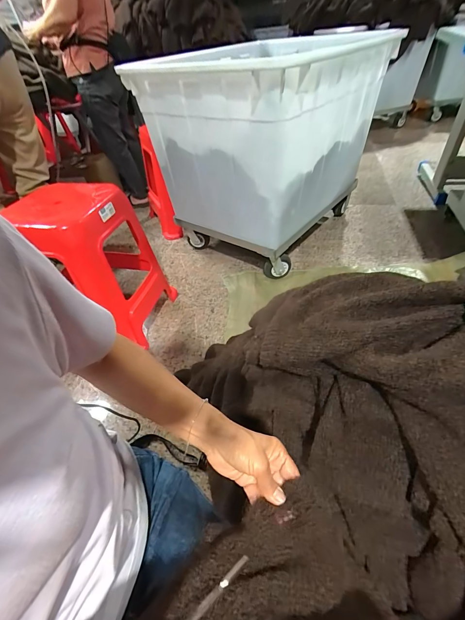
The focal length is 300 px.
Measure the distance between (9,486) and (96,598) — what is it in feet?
0.57

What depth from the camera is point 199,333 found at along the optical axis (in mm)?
1161

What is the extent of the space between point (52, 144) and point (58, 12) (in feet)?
3.02

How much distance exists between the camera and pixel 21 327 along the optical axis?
187 millimetres

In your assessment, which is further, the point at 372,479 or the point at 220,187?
the point at 220,187

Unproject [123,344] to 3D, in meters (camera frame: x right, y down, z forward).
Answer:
(-0.145, 0.045, 0.395)

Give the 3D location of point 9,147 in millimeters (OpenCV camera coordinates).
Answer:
(-910, -664, 1215)

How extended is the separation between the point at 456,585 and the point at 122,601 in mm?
462

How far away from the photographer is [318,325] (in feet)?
1.57

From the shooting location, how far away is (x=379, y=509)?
1.544 feet

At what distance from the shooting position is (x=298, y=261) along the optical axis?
4.734 ft

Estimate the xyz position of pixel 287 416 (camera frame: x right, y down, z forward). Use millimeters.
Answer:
(109, 210, 589)

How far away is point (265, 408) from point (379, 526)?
271mm

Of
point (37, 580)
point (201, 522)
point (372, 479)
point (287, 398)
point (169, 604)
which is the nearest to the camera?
point (37, 580)

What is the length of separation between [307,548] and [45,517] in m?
0.27

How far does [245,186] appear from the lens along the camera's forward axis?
1.10 m

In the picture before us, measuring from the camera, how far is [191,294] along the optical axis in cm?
134.6

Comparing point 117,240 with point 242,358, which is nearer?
point 242,358

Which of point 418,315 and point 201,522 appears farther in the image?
point 418,315

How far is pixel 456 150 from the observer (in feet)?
5.52

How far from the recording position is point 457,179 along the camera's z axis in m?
1.67

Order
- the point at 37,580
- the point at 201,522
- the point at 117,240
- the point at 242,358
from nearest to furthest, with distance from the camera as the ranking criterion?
the point at 37,580, the point at 201,522, the point at 242,358, the point at 117,240

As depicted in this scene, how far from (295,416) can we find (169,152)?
114.7cm
